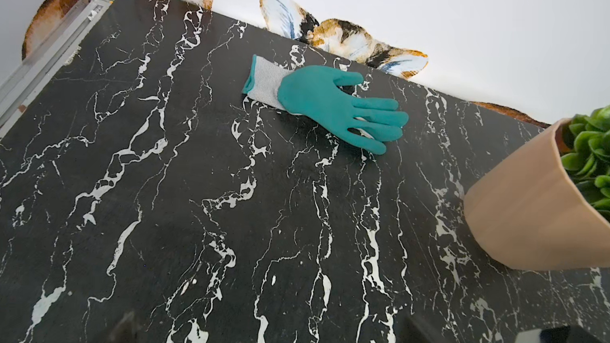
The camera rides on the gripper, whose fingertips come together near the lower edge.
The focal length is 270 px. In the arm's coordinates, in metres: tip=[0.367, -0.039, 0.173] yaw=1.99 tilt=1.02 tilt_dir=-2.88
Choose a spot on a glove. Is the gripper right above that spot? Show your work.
Glove: pixel (332, 107)
Spot straight below the gripper: (225, 340)
Gap right in the picture: about 0.115 m
Gap up in the picture: about 0.246 m
Picture right, in the arm's axes = (cos(yaw), sin(yaw)) = (cos(1.99), sin(1.99)) = (-0.407, 0.913)
Picture up, in the arm's axes = (-sin(yaw), cos(yaw)) = (-0.913, -0.407)
Move = gap right * picture right + gap up * picture up = 0.115 * (-0.407, 0.913) + 0.246 * (-0.913, -0.407) = (-0.271, 0.005) m
Target = tip + move = (0.367, -0.039) + (-0.271, 0.005) = (0.096, -0.034) m
Distance to move = sqrt((-0.271)^2 + 0.005^2) = 0.271 m
Lined up (within 0.02 m)? 0.271 >= 0.02, so no
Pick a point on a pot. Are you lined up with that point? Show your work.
Pot: pixel (529, 213)
Spot straight below the gripper: (225, 340)
Gap right in the picture: about 0.278 m
Gap up in the picture: about 0.100 m
Picture right, in the arm's axes = (cos(yaw), sin(yaw)) = (cos(1.99), sin(1.99)) = (-0.407, 0.913)
Picture up, in the arm's axes = (-sin(yaw), cos(yaw)) = (-0.913, -0.407)
Move = gap right * picture right + gap up * picture up = 0.278 * (-0.407, 0.913) + 0.100 * (-0.913, -0.407) = (-0.204, 0.213) m
Target = tip + move = (0.367, -0.039) + (-0.204, 0.213) = (0.163, 0.174) m
Distance to move = sqrt((-0.204)^2 + 0.213^2) = 0.295 m
Lined up (within 0.02 m)? 0.295 >= 0.02, so no
